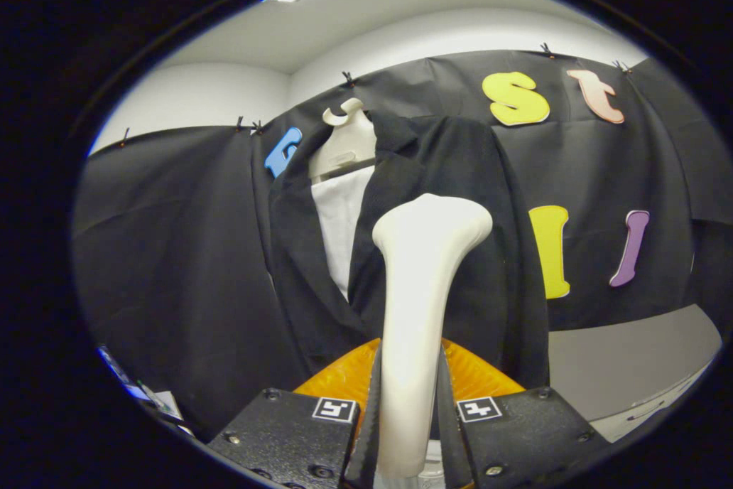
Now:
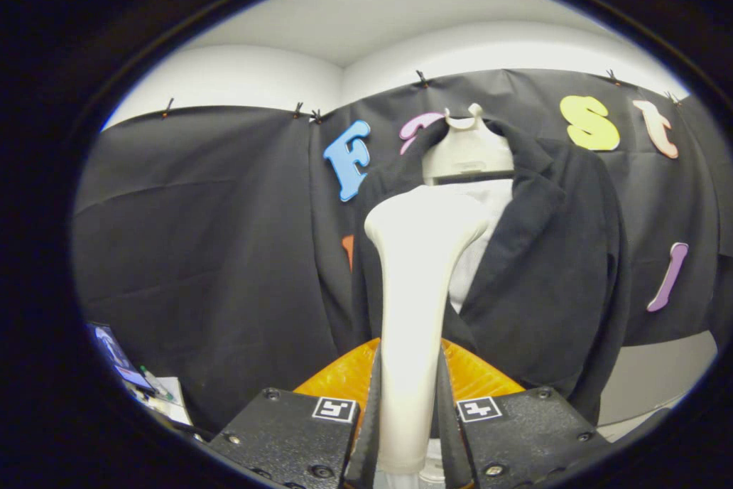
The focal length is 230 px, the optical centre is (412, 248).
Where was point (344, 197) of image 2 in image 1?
hidden
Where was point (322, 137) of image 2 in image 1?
[263, 147]
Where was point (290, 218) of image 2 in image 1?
[240, 228]
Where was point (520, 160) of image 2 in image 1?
[378, 143]
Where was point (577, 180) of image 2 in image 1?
[446, 154]
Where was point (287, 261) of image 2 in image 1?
[241, 269]
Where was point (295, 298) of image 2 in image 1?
[254, 304]
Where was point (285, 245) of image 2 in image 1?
[238, 255]
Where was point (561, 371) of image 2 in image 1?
hidden
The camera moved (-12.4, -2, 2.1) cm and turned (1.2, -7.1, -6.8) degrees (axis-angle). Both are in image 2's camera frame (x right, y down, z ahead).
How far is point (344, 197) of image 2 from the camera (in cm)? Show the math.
Same point in image 1: hidden, so can't triangulate
Estimated depth ≈ 86.0 cm
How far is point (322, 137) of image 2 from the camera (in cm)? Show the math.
Same point in image 1: (263, 147)
Lens distortion: too large to triangulate
Estimated depth ≈ 90.9 cm
